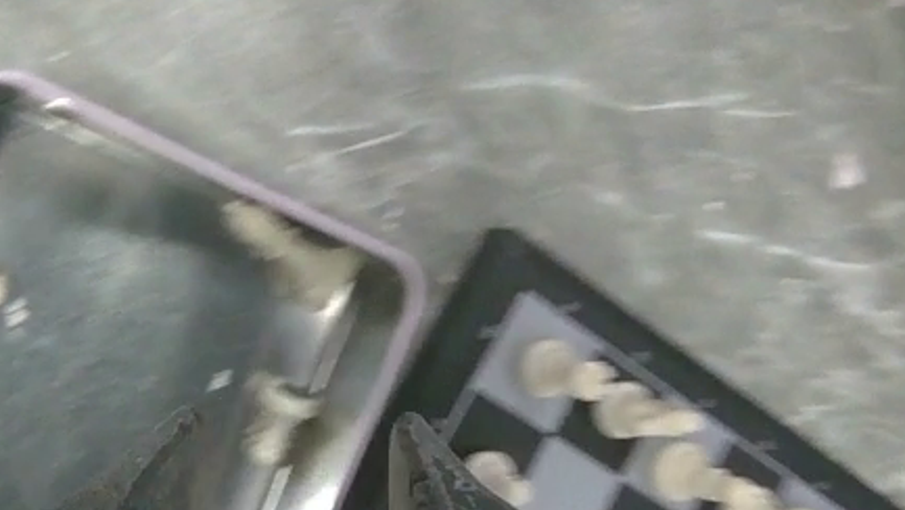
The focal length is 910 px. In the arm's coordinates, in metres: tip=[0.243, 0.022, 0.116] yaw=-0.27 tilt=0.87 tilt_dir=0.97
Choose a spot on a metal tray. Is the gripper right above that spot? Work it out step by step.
Metal tray: at (88, 295)
Where the gripper would land: (175, 354)
Offset right in the image ≈ -0.023 m
Offset up in the image ≈ 0.016 m
Image right, in the arm's axes = (cos(yaw), sin(yaw)) = (cos(-0.27), sin(-0.27)) = (0.964, -0.267)
Image up, in the arm's axes = (-sin(yaw), cos(yaw)) = (0.267, 0.964)
Move = offset right * image right + offset up * image up = -0.023 * (0.964, -0.267) + 0.016 * (0.267, 0.964) = (-0.018, 0.022) m
Target = tip + move = (0.243, 0.022) + (-0.018, 0.022) = (0.225, 0.044) m
Length of the move = sqrt((-0.018)^2 + 0.022^2) = 0.028 m
Lined up (within 0.02 m)? 0.028 >= 0.02, so no
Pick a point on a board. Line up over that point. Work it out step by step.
Board: at (594, 488)
Where the gripper would land: (175, 354)
Offset right in the image ≈ 0.131 m
Offset up in the image ≈ -0.045 m
Image right, in the arm's axes = (cos(yaw), sin(yaw)) = (cos(-0.27), sin(-0.27)) = (0.964, -0.267)
Image up, in the arm's axes = (-sin(yaw), cos(yaw)) = (0.267, 0.964)
Move = offset right * image right + offset up * image up = 0.131 * (0.964, -0.267) + (-0.045) * (0.267, 0.964) = (0.114, -0.078) m
Target = tip + move = (0.243, 0.022) + (0.114, -0.078) = (0.357, -0.056) m
Length of the move = sqrt(0.114^2 + (-0.078)^2) = 0.138 m
Lined up before the move (within 0.02 m)? 0.138 >= 0.02, so no
